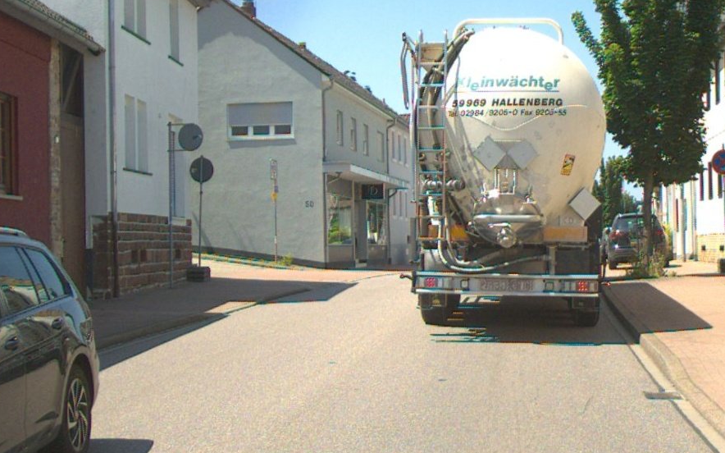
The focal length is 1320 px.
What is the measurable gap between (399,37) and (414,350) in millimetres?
3597

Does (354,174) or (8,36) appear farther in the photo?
(354,174)

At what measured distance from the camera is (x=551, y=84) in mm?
15905

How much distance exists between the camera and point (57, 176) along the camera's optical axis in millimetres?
22838

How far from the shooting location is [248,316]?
886 inches

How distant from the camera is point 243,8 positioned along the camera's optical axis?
54.5 meters

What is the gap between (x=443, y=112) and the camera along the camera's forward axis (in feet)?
52.9

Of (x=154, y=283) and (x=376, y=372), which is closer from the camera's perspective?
(x=376, y=372)

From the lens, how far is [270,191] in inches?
1911

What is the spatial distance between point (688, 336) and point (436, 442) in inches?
283

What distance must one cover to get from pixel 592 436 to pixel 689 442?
2.23 ft

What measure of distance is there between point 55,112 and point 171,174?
841 centimetres

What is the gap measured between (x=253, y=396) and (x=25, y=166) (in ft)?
36.0

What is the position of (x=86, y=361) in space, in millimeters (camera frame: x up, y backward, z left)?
(-795, -8377, 1705)

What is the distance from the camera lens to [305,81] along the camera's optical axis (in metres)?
48.3

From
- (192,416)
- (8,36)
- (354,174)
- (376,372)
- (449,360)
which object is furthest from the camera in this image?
(354,174)

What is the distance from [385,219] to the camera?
62.7 metres

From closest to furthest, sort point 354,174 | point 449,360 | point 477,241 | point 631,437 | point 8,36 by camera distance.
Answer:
point 631,437 < point 449,360 < point 477,241 < point 8,36 < point 354,174

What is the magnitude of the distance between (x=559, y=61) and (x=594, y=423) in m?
7.11

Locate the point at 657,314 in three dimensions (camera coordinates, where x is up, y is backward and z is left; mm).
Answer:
(-1200, -18690, -4210)

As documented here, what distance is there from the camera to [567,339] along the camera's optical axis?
16.5 m

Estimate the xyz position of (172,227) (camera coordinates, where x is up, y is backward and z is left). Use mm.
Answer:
(-24, -30484, 4296)

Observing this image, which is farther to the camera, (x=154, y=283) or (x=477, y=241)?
(x=154, y=283)
